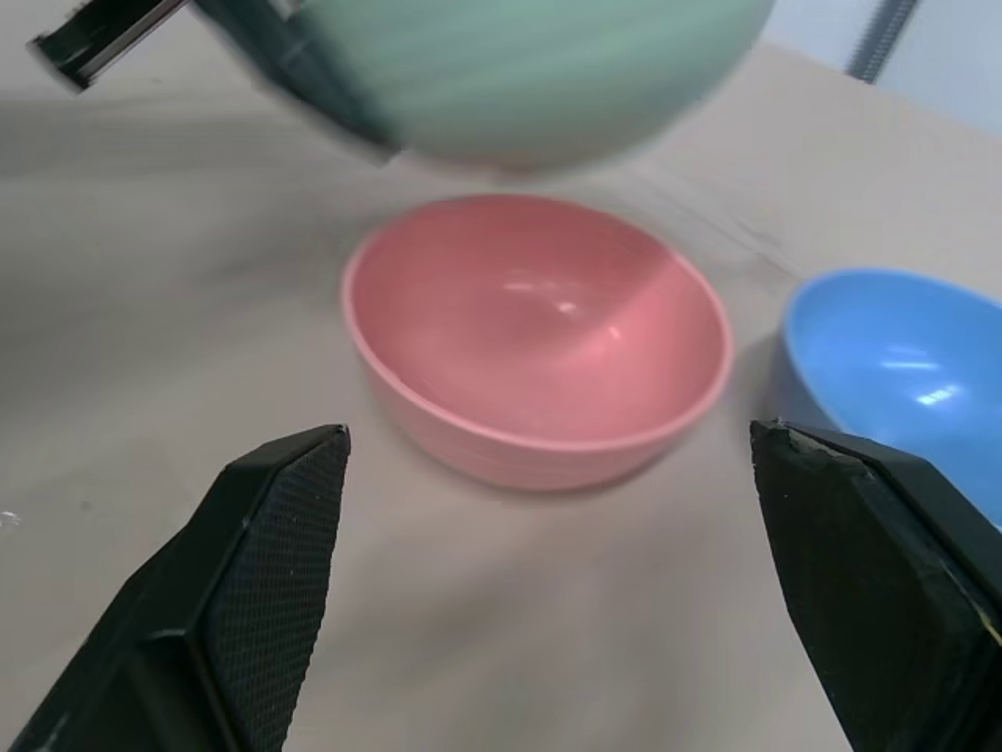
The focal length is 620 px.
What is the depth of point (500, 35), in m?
0.14
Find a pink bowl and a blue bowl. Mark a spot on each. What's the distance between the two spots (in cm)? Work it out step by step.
Pink bowl: pixel (533, 359), depth ≈ 25.8 cm
Blue bowl: pixel (894, 376), depth ≈ 25.4 cm
Difference in the image plane ≈ 15.1 cm
Depth difference = 25.8 - 25.4 = 0.4 cm
Distance = √(difference in the image plane² + depth difference²) = √(15.1² + 0.4²) = 15.1 cm
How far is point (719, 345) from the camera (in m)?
0.21
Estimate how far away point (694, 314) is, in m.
0.24
